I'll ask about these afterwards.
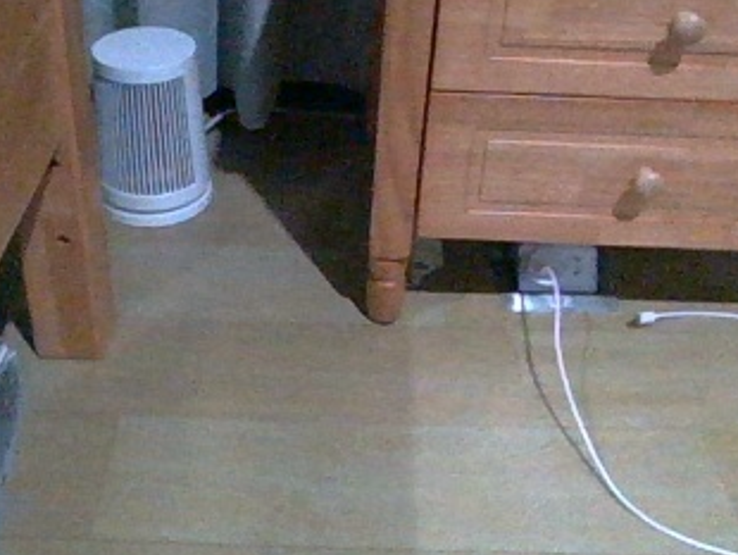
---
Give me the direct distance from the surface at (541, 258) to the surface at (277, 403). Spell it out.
Three hundred fifteen millimetres
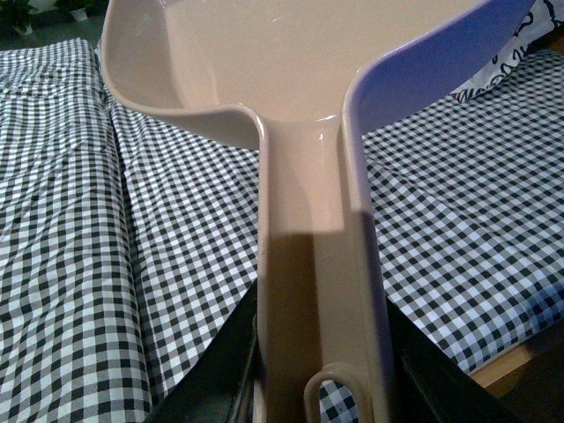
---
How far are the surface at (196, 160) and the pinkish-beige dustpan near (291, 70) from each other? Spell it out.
Five hundred fifty-three millimetres
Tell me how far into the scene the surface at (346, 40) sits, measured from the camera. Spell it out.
One hundred seventy-seven millimetres
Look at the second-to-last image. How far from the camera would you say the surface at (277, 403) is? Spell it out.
Eight hundred thirty-four millimetres
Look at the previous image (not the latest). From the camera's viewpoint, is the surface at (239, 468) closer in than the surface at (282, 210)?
Yes
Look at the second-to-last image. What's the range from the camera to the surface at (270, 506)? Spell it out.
Seven hundred fifty-one millimetres
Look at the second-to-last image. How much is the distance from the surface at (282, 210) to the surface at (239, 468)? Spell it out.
Three hundred sixty-two millimetres
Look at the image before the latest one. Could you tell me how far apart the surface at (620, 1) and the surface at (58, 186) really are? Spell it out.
Four hundred fifty-eight millimetres
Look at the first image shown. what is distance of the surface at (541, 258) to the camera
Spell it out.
Nine hundred seventy-two millimetres
